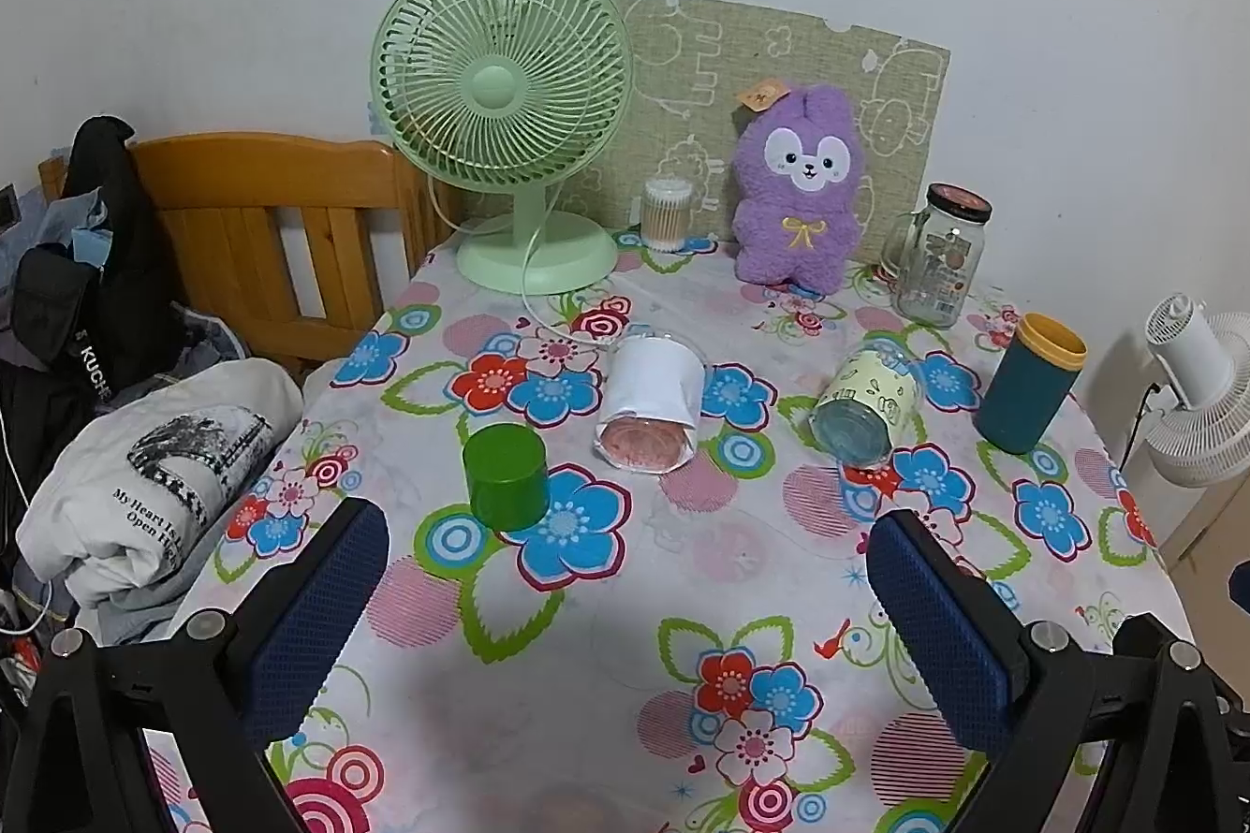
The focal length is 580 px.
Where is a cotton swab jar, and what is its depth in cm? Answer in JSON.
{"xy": [667, 195], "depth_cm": 63.2}
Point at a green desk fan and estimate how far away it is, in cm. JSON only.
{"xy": [501, 60], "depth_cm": 40.2}
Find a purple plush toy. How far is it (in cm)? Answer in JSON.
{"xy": [797, 161], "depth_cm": 55.7}
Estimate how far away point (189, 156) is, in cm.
65.1
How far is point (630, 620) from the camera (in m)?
0.296
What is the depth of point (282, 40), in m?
0.596
